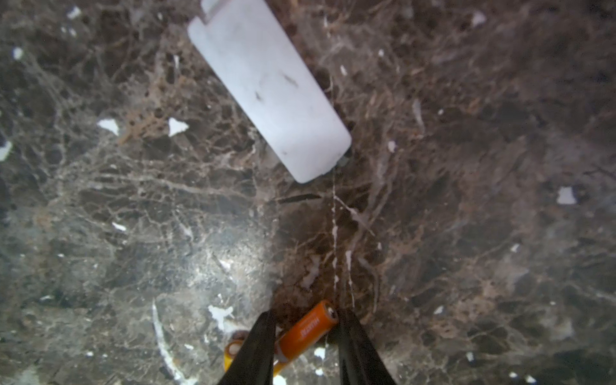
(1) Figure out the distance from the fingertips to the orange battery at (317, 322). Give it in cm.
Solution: Approximately 0.9 cm
